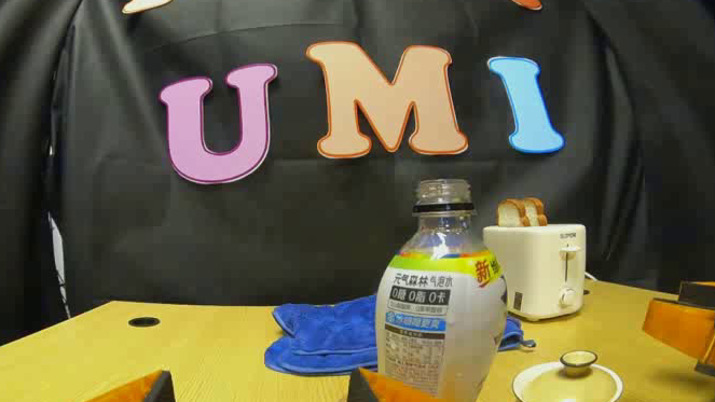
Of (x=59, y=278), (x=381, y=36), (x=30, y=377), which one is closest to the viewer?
(x=30, y=377)

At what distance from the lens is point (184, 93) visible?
68.5cm

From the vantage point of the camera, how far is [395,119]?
0.759m

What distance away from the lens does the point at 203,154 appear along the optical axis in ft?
2.237

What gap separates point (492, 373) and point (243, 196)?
587 mm

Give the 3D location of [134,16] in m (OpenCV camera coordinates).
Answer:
(-0.562, -0.608, 0.679)

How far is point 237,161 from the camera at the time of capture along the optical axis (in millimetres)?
695

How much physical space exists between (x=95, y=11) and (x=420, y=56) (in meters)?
0.902

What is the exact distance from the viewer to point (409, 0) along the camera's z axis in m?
0.816

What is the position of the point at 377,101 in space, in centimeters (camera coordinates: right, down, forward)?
(5.5, -25.2, 75.3)

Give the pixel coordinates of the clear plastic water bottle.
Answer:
[441,304]

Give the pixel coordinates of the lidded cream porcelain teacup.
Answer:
[567,390]

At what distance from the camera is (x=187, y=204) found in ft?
2.186

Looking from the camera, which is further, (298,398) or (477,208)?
(477,208)

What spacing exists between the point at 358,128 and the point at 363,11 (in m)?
0.386

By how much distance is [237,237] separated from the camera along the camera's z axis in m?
0.681

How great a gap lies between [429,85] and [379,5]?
0.951 ft

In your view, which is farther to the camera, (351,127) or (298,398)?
(351,127)

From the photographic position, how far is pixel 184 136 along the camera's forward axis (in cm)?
67.7
